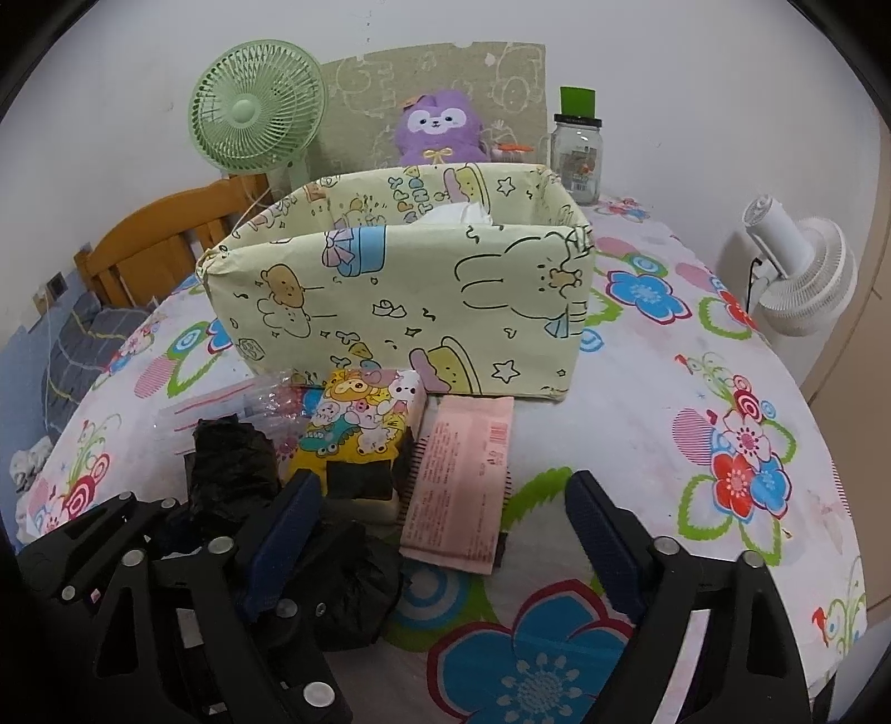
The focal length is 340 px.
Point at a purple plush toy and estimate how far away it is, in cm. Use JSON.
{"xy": [440, 126], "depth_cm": 40.7}
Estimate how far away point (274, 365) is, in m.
0.185
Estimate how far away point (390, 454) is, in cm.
13.9
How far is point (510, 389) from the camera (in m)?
0.177
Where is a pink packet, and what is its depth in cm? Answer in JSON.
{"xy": [453, 519], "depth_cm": 13.4}
